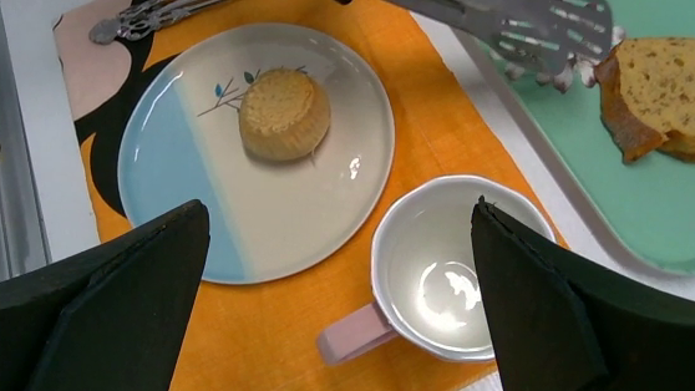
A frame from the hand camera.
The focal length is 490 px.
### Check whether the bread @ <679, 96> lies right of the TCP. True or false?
true

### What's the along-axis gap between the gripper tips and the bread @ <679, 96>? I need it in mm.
158 millimeters

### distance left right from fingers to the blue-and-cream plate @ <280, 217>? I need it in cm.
left by 5.0 centimeters

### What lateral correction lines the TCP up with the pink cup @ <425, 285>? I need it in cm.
right by 4.8 centimeters

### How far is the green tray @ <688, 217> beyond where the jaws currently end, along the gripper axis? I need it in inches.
3.6 inches

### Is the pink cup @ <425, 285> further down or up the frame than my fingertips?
down

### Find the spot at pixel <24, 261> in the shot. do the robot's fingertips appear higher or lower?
higher

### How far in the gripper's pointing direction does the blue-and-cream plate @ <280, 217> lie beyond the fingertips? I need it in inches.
4.1 inches

